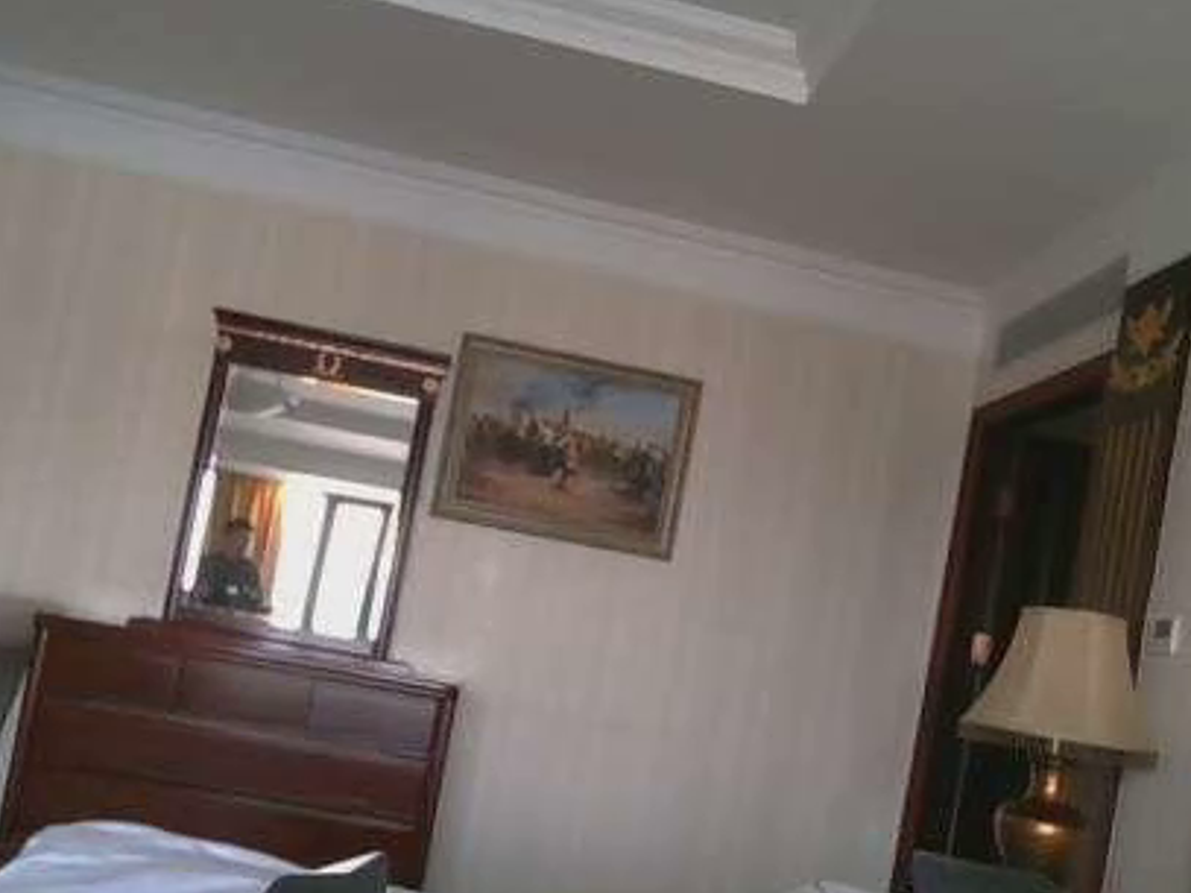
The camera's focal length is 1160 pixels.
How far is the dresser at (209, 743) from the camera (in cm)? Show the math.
Real size ≈ 109.6 cm
Edge pixels: (22, 724), (441, 768)
Size in pixels = √((441 - 22)² + (768 - 724)²) = 421 px
Depth = focal length × real size / size in pixels = 1160 × 109.6 / 421 = 302.0 cm
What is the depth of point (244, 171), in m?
3.545
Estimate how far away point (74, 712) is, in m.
3.018
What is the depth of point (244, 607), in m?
3.489
